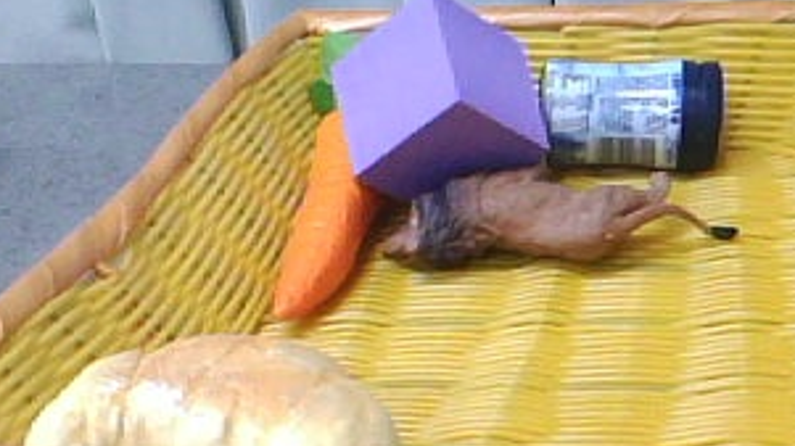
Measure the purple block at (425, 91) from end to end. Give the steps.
Physical size ≈ 7.9 cm
Edges: (343, 114), (527, 64)
Apparent size = √((527 − 343)² + (114 − 64)²) = 191 px
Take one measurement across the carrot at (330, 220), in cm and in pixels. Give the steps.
Physical size ≈ 2.9 cm
Edges: (297, 211), (368, 231)
Apparent size = √((368 − 297)² + (231 − 211)²) = 74 px
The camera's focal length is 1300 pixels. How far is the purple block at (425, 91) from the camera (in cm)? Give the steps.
Distance = focal length × physical size / apparent size = 1300 × 7.9 / 191 = 53.8 cm
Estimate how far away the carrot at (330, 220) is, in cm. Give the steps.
Distance = focal length × physical size / apparent size = 1300 × 2.9 / 74 = 50.9 cm
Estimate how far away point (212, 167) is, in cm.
51.2
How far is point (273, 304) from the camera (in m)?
0.497
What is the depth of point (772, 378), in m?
0.432
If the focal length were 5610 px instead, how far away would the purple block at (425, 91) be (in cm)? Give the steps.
Distance = focal length × physical size / apparent size = 5610 × 7.9 / 191 = 232.0 cm
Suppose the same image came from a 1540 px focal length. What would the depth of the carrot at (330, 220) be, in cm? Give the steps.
Distance = focal length × physical size / apparent size = 1540 × 2.9 / 74 = 60.4 cm
